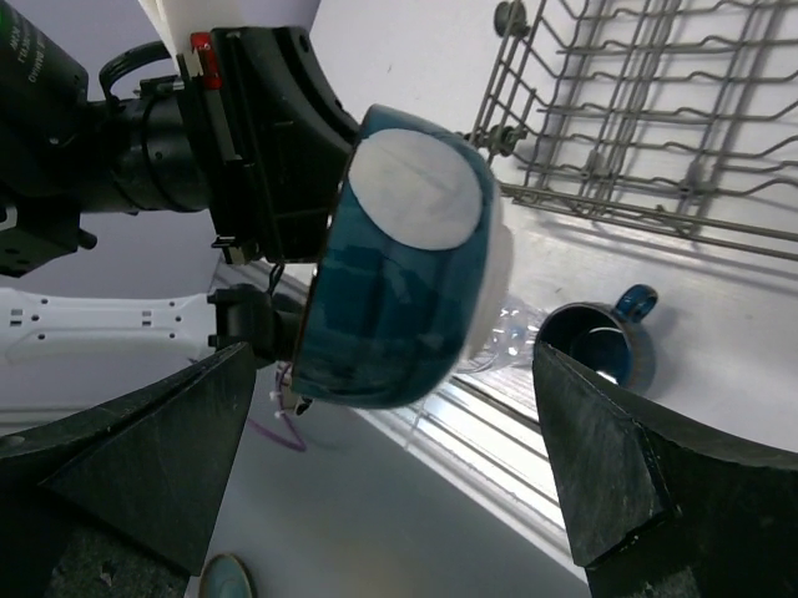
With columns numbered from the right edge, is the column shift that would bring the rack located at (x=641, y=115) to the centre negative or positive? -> positive
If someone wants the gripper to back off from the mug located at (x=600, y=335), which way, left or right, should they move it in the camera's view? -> left
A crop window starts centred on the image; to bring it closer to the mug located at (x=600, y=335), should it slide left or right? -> right
